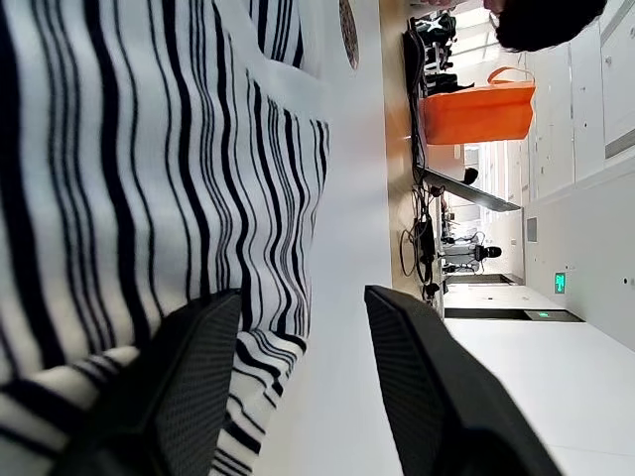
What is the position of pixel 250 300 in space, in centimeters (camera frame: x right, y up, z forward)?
(-2.4, -1.6, 11.3)

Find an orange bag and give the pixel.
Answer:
(476, 105)

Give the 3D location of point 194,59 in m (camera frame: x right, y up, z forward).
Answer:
(-0.035, 0.058, 0.087)

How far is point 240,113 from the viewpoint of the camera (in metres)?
0.108

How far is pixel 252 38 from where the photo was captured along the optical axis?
11.4cm

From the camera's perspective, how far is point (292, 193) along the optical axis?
141 mm

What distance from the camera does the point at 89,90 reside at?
0.203ft

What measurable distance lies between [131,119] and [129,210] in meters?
0.021

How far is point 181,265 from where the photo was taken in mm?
84

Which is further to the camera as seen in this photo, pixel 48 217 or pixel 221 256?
pixel 221 256

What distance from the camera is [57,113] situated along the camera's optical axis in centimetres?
5.7

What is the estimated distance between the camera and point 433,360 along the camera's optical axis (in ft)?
0.195

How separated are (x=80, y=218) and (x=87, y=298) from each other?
17mm

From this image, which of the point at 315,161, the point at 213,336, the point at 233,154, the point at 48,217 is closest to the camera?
the point at 48,217

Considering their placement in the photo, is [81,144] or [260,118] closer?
[81,144]

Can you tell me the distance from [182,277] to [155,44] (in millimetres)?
60

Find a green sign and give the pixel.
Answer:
(560, 283)

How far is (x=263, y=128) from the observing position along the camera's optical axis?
12.2 centimetres
